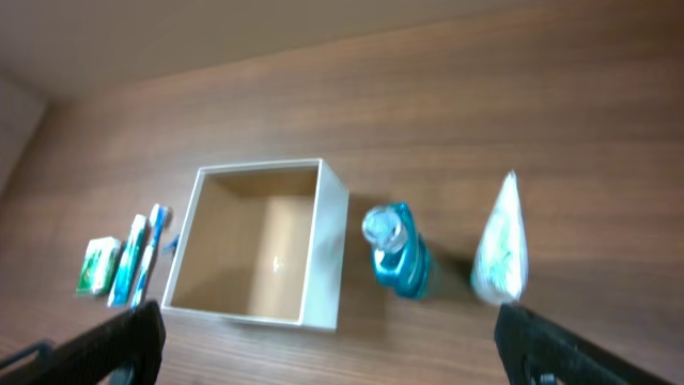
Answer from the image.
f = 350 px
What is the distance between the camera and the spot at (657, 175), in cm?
About 38.1cm.
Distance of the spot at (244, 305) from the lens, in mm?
About 485mm.
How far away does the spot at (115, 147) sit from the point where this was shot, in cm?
About 73.4cm.
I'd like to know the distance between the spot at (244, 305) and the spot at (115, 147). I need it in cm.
About 49.5cm.
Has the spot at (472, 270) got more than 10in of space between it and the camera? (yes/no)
Yes.
